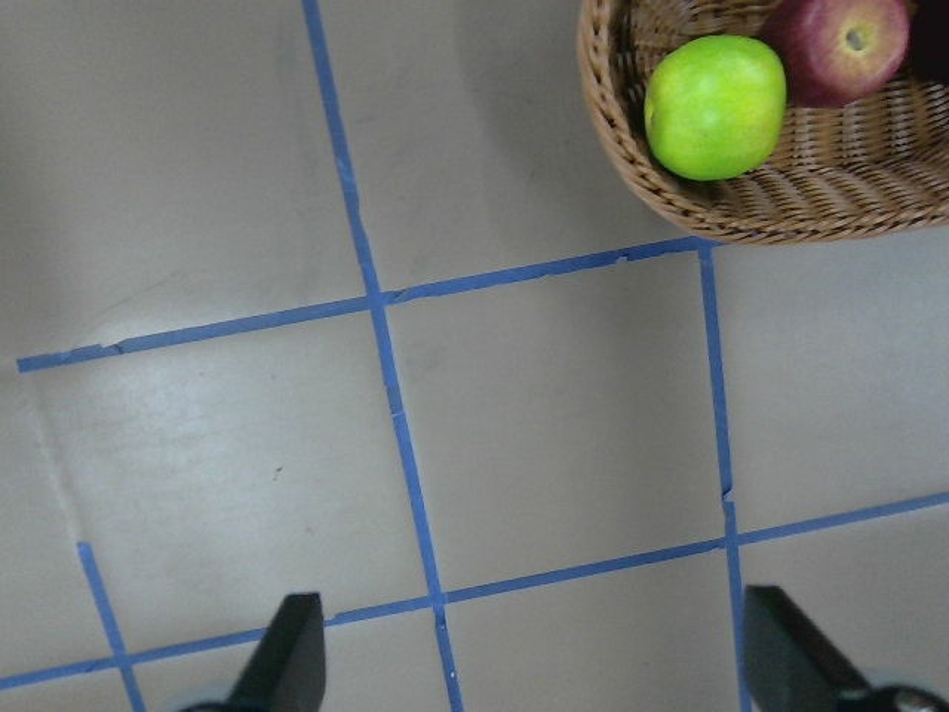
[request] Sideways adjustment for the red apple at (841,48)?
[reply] Maybe 19.6 cm to the right.
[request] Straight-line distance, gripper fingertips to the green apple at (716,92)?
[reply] I'd put it at 33.0 cm.
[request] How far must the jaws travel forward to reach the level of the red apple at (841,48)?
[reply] I'd say 25.9 cm.
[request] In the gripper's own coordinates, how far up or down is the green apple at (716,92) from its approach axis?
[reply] You'd move 17.9 cm up.
